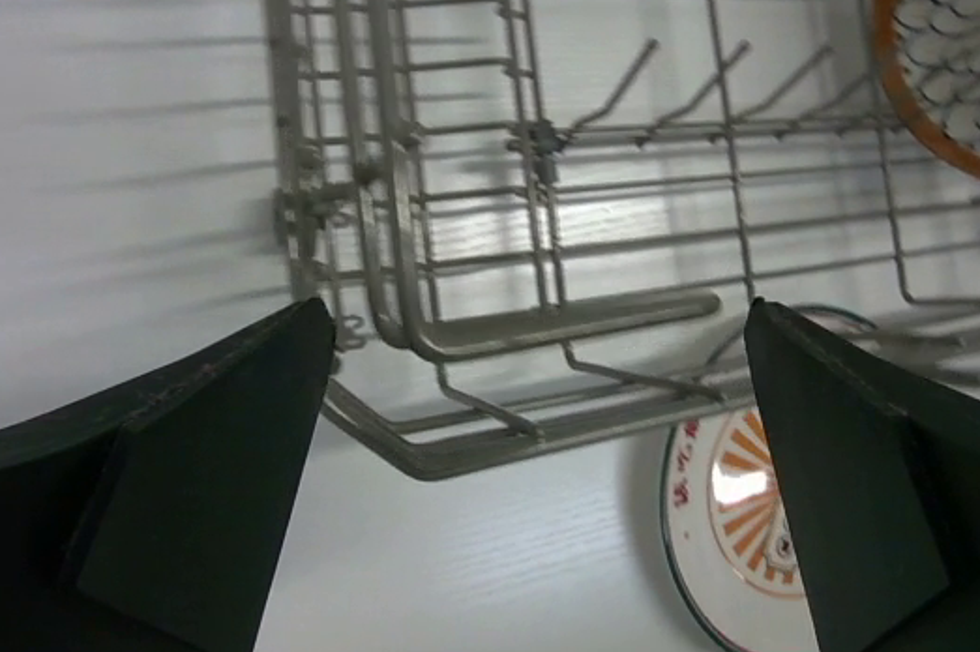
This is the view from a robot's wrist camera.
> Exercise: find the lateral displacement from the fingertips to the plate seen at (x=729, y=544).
9.6 cm to the right
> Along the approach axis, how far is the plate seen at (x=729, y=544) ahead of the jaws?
4.3 cm
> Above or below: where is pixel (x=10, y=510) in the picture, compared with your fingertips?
below
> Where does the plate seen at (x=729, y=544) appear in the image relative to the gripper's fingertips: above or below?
below
